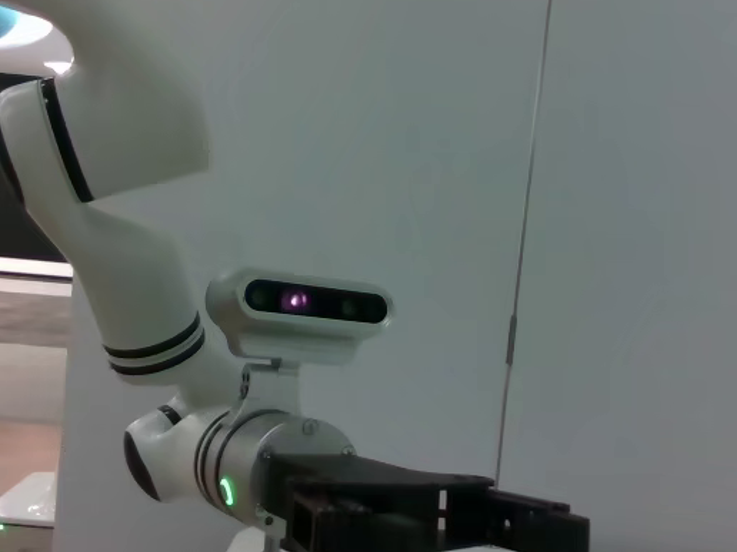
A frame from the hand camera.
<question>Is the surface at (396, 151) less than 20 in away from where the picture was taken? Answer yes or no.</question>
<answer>No.</answer>
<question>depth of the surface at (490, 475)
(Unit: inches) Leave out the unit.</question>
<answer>29.1</answer>
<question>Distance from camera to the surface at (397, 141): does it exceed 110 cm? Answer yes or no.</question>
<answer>No.</answer>
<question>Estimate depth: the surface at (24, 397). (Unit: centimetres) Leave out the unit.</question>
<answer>389.5</answer>
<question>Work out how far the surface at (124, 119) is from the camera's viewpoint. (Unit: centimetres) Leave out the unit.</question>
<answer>40.5</answer>
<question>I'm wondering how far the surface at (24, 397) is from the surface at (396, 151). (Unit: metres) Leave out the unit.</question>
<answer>3.589</answer>
